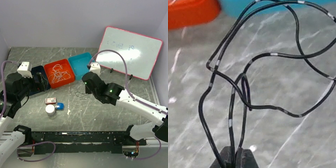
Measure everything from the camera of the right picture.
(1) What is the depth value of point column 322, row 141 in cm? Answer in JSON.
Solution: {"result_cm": 35.2}
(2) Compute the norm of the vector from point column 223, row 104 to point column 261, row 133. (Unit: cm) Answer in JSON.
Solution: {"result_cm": 5.6}
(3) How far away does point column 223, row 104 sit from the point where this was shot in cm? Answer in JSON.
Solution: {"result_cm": 36.9}
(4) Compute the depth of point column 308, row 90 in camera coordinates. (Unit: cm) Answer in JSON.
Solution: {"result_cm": 36.4}
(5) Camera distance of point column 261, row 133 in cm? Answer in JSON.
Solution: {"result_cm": 35.9}
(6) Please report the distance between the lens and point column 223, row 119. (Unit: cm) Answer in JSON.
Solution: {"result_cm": 36.6}
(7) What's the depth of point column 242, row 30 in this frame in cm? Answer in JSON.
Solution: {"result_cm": 38.4}
